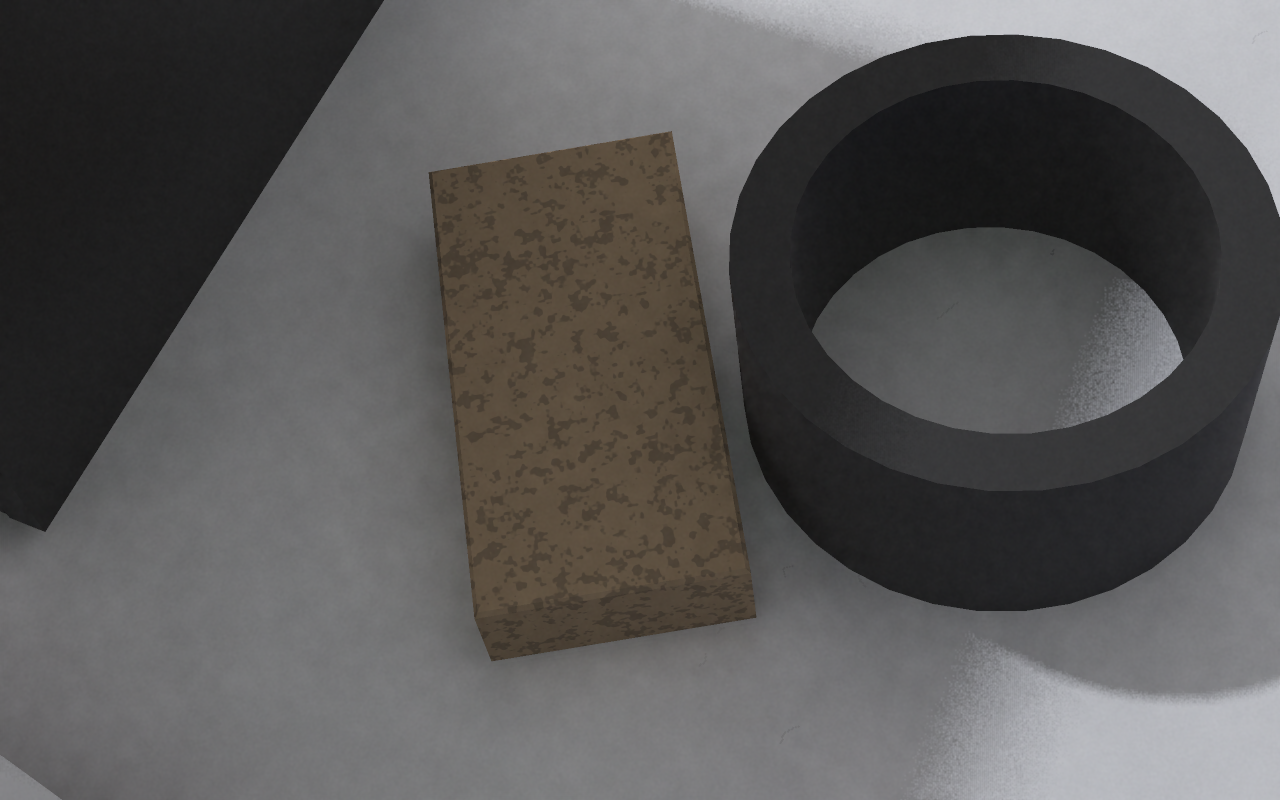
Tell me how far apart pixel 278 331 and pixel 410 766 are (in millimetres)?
102

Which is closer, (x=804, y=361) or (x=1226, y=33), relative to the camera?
(x=804, y=361)

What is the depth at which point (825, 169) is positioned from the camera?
39.6cm

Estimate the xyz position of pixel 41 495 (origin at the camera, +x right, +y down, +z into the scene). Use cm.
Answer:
(-11.8, 1.9, 41.9)

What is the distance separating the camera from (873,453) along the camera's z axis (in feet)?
1.182

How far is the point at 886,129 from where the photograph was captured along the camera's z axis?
0.403m

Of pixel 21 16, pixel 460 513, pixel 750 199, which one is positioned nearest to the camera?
pixel 21 16

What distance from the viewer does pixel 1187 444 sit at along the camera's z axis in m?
0.357

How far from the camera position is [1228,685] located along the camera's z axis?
38.4 centimetres

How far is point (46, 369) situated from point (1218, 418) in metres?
0.217

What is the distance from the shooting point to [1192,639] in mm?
389

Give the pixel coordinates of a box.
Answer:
[585,401]

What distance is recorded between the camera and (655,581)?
38.2 centimetres

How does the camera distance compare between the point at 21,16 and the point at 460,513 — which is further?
the point at 460,513

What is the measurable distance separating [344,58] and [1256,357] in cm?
21.8

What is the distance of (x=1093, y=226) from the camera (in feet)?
1.398

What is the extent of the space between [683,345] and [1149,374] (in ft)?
0.304

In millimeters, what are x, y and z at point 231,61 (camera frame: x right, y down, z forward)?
(-83, -69, 433)
